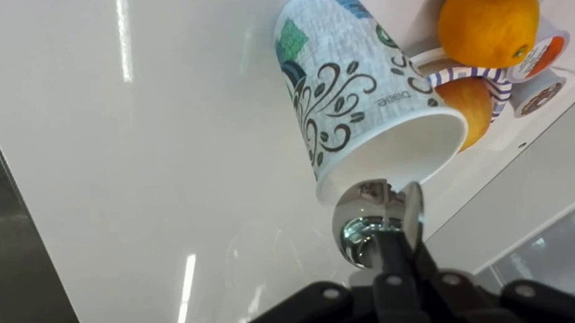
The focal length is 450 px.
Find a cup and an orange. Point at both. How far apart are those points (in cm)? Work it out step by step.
Cup: pixel (390, 110), depth ≈ 20.6 cm
Orange: pixel (488, 20), depth ≈ 28.0 cm
Difference across the image ≈ 10.2 cm
Depth difference = 28.0 − 20.6 = 7.4 cm
Straight-line distance = √(difference across the image² + depth difference²) = √(10.2² + 7.4²) = 12.6 cm
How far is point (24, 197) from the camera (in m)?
0.313
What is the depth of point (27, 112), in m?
0.255
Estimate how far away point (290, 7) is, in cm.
25.8
